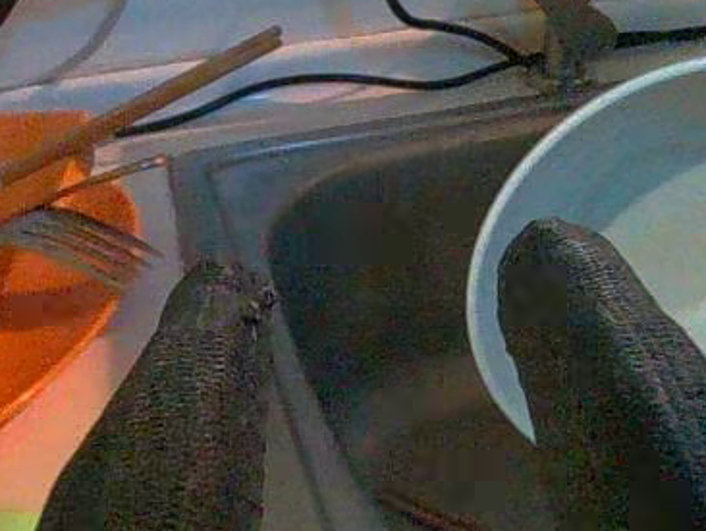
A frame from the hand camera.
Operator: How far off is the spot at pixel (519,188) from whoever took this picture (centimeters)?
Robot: 23.7
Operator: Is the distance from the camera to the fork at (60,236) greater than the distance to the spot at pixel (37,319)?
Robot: no
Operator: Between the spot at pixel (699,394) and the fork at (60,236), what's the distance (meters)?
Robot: 0.200
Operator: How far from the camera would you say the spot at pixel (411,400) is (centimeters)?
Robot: 47.1
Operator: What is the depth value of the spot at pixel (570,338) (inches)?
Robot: 3.3
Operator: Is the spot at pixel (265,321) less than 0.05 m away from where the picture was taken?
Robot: no
